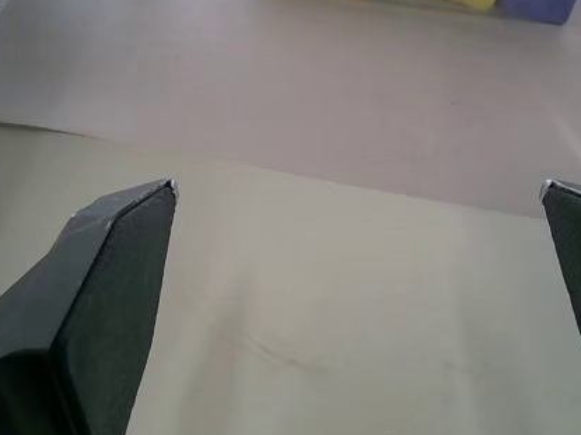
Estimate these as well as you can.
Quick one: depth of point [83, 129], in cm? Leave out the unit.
23.2
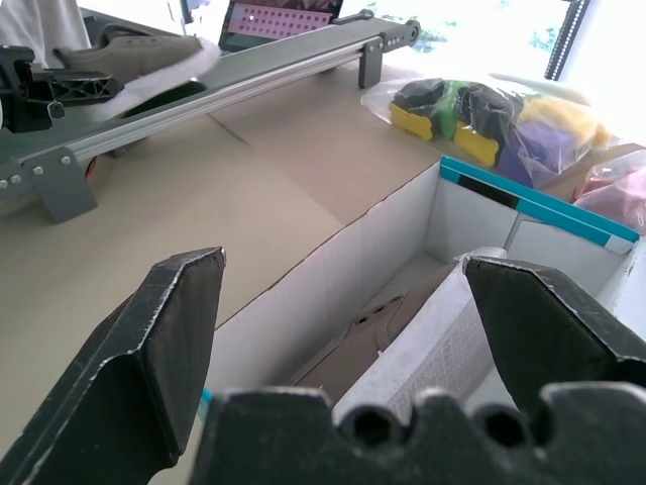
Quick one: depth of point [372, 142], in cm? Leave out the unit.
50.8
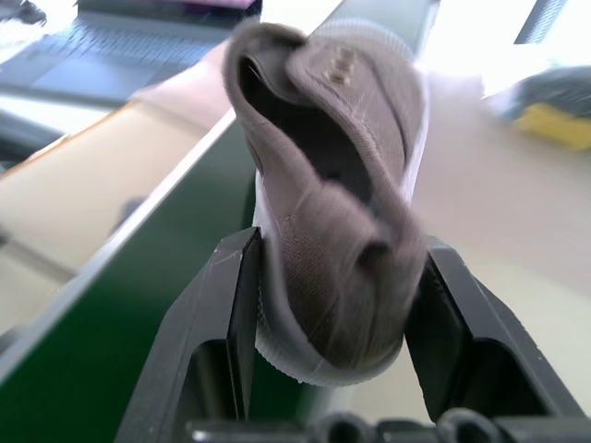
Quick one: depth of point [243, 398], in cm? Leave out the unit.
6.7
